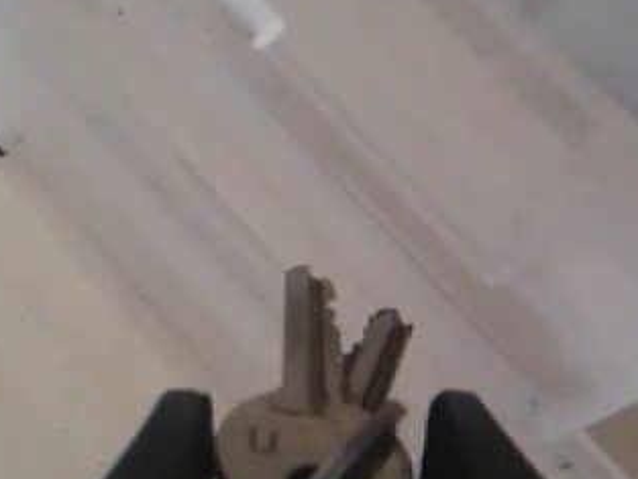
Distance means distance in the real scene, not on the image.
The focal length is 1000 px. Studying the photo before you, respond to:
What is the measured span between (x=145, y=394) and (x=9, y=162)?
8.6 cm

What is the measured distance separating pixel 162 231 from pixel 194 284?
19 millimetres

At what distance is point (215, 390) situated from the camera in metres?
0.30

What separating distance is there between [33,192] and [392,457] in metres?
0.22

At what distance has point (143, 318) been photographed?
11.90 inches

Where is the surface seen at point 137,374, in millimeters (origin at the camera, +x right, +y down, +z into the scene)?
(-53, 39, 295)

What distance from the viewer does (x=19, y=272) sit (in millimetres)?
301

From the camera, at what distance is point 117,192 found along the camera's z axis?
0.31 metres

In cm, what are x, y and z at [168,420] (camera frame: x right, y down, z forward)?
(-1.6, 1.9, 10.8)

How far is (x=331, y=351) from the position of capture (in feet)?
0.40

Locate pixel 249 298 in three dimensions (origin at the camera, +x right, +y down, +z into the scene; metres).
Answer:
(-0.021, 0.018, 0.301)

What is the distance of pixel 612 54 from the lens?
0.339ft

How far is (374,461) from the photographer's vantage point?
114mm

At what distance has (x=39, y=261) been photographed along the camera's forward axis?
30.3 centimetres

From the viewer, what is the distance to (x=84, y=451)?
283 mm
